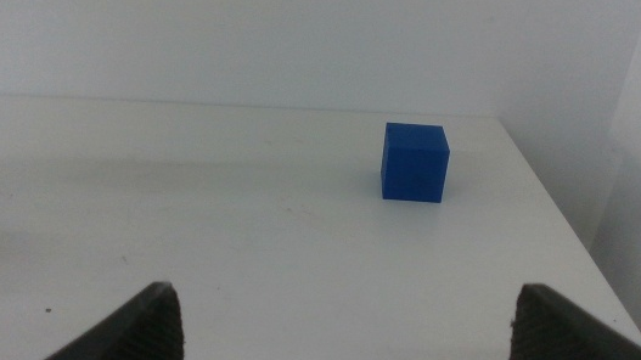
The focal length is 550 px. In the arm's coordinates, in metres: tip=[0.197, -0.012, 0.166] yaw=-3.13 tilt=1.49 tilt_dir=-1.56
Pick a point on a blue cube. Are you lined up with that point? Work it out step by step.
Blue cube: at (415, 162)
Going straight down, the gripper lands: below the image
Error right in the image ≈ 0.074 m
Error up in the image ≈ 0.321 m
Image right, in the arm's axes = (cos(yaw), sin(yaw)) = (cos(-3.13), sin(-3.13)) = (-1.000, -0.012)
Image up, in the arm's axes = (-sin(yaw), cos(yaw)) = (0.012, -1.000)
Move = error right * image right + error up * image up = 0.074 * (-1.000, -0.012) + 0.321 * (0.012, -1.000) = (-0.070, -0.322) m
Target = tip + move = (0.197, -0.012) + (-0.070, -0.322) = (0.127, -0.334) m
Length of the move = sqrt((-0.070)^2 + (-0.322)^2) = 0.330 m
Lined up (within 0.02 m)? 0.330 >= 0.02, so no
